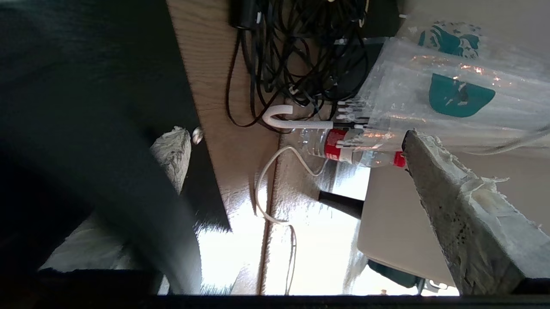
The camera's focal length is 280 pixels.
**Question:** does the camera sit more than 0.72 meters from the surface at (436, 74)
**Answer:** No

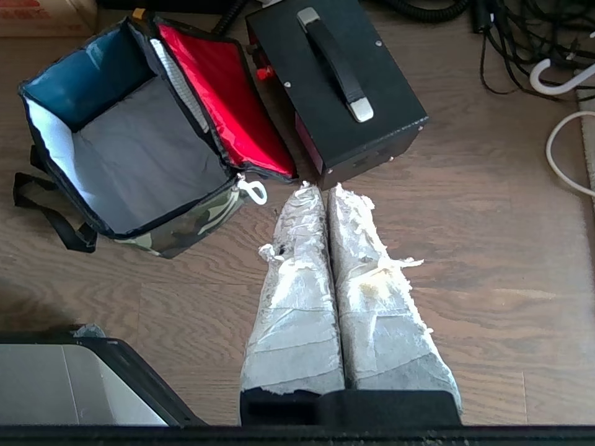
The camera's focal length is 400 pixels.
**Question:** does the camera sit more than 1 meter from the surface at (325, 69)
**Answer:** No

